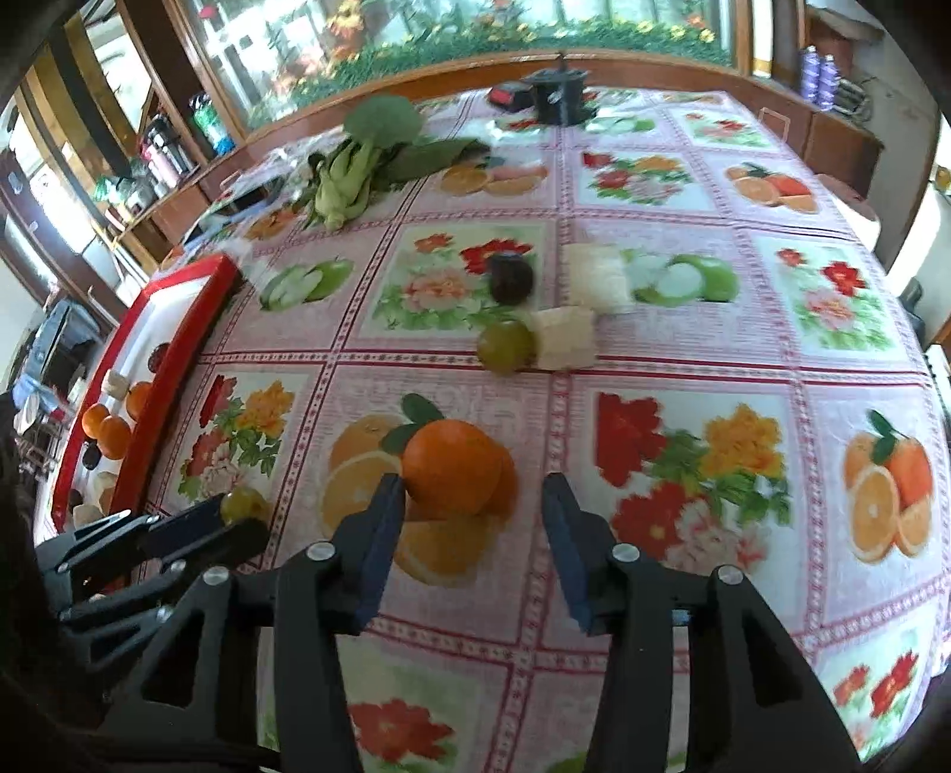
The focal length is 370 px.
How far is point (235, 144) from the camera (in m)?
0.955
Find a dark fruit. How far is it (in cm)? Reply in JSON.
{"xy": [510, 272], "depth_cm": 17.1}
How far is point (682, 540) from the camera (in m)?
0.112
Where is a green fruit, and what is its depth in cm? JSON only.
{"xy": [506, 345], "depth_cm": 15.2}
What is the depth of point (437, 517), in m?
0.139
